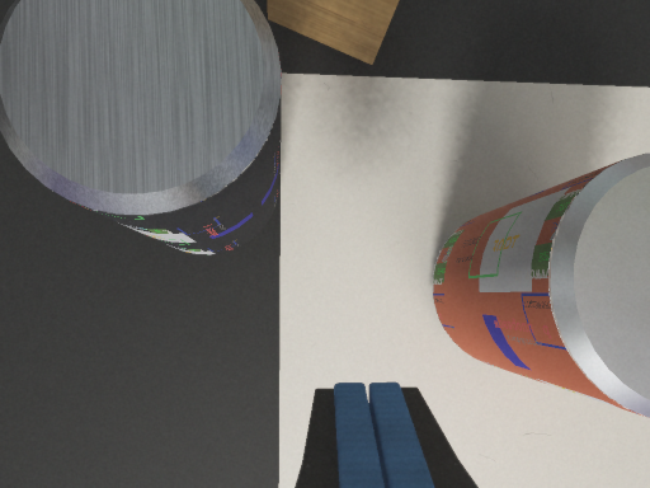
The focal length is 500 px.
[request] Q: distance between the block at 338,23 and the can at 149,112? No need to be exact.
[reply] 0.14 meters
[request] Could you estimate how far the block at 338,23 is from the camera? No need to be exact.
[reply] 0.22 meters
[request] Let me know the depth of the can at 149,112. No need to be exact.
[reply] 0.11 meters
[request] Looking at this photo, what's the depth of point 311,14? No need to be exact.
[reply] 0.22 meters
[request] What is the Euclidean distance between point 543,394 and point 554,15? No need to be exact.
[reply] 0.19 meters
[request] Does point 302,281 or point 578,357 sit farther from the camera?
[reply] point 302,281
